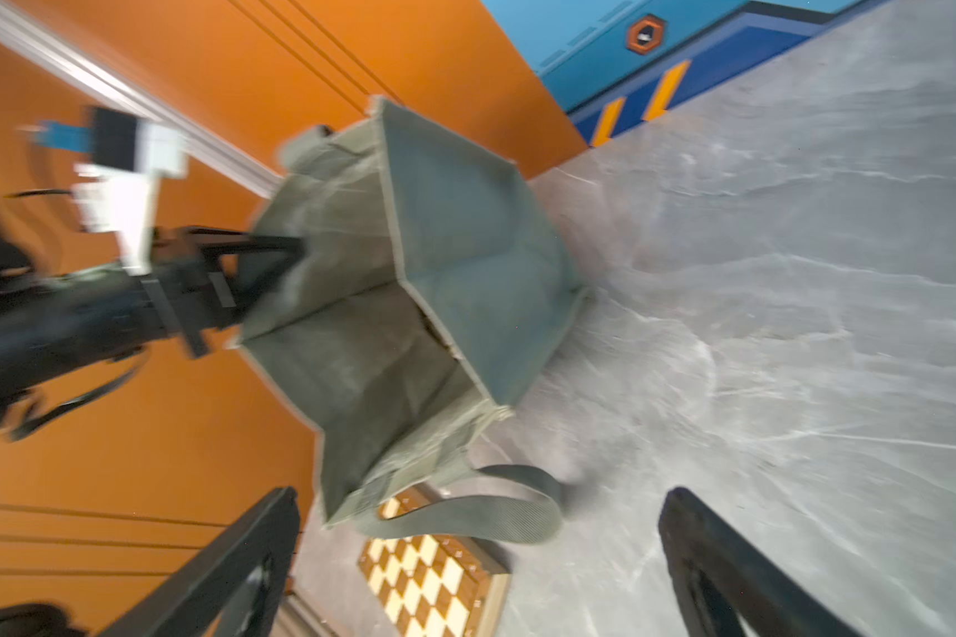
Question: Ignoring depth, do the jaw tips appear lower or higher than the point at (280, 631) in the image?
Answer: In the image, the jaw tips appear higher than the point at (280, 631).

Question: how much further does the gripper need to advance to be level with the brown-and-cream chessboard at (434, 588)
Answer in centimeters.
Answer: 18.9cm in the pointing direction.

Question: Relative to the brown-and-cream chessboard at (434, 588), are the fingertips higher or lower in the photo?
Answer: The fingertips are higher in the photo.

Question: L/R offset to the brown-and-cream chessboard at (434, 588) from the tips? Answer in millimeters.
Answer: Estimate: 54mm to the left.

